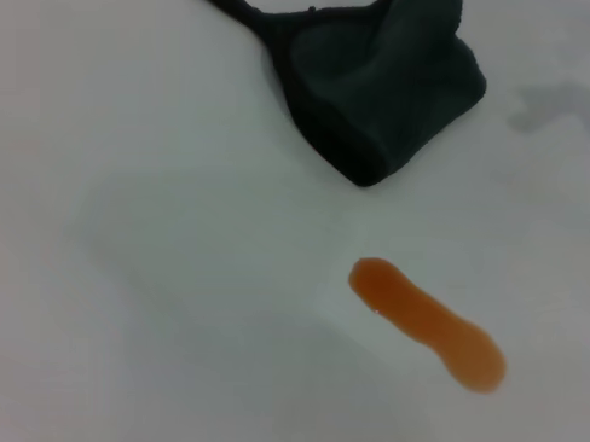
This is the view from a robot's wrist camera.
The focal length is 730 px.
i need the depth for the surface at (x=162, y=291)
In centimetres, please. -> 25.5 centimetres
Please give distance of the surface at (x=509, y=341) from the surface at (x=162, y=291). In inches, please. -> 5.6 inches
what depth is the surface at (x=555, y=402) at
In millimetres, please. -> 289 millimetres
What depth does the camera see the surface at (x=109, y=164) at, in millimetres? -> 279 millimetres
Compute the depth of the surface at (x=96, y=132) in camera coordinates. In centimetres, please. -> 28.6 centimetres
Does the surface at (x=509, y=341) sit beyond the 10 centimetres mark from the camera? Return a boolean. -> true
